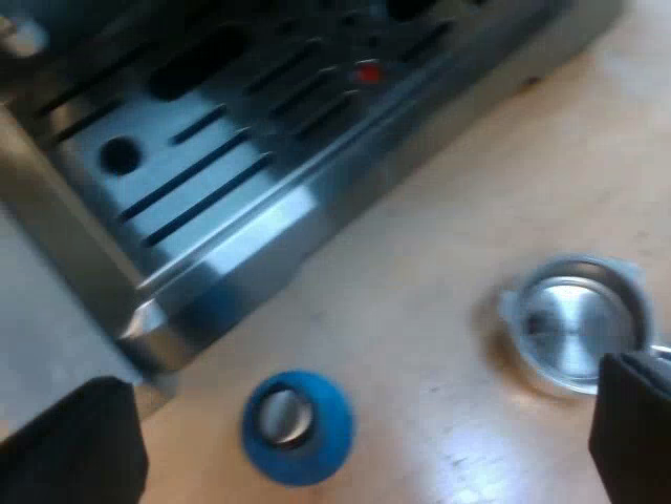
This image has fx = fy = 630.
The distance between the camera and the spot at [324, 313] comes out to 12.1 inches.
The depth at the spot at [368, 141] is 11.1 inches.
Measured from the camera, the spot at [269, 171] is 10.7 inches away.
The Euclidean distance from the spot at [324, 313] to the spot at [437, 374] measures 2.4 inches.
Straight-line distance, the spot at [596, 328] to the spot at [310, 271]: 5.2 inches.
